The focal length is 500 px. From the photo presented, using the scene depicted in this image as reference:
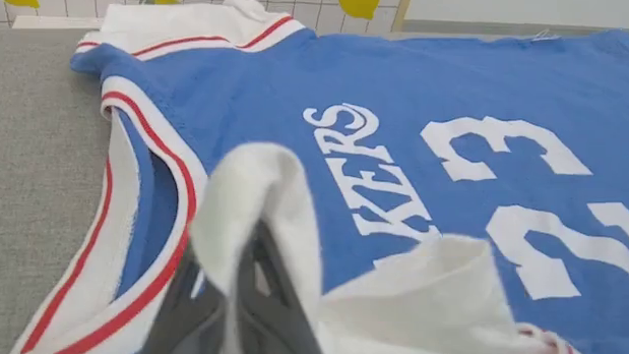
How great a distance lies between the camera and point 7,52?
296 mm

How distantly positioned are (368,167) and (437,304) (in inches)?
5.63

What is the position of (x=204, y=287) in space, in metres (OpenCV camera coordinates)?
(-0.020, 0.020, 0.086)

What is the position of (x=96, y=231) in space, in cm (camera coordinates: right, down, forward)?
(-8.9, 2.2, 18.9)

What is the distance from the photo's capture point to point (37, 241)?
185 millimetres

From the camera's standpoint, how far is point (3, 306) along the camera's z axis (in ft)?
0.529

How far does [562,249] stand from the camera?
24.5 centimetres

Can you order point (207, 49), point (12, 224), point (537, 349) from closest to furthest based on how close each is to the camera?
point (537, 349)
point (12, 224)
point (207, 49)

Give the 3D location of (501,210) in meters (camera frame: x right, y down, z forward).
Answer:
(0.087, 0.016, 0.257)

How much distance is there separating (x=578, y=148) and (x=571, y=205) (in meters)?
0.060

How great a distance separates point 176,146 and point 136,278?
0.240ft

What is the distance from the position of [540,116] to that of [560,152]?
3.8 cm

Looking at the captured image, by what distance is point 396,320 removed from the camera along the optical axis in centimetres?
12.0

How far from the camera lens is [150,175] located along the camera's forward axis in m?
0.206

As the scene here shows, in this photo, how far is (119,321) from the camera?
0.154 metres

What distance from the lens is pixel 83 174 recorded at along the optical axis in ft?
0.716

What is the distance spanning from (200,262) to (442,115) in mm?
254

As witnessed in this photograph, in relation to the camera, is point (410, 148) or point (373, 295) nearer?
point (373, 295)

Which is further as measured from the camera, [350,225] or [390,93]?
[390,93]

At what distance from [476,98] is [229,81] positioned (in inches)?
6.26

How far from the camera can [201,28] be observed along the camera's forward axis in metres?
0.340

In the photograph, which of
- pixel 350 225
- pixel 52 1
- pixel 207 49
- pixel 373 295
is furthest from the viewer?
pixel 52 1
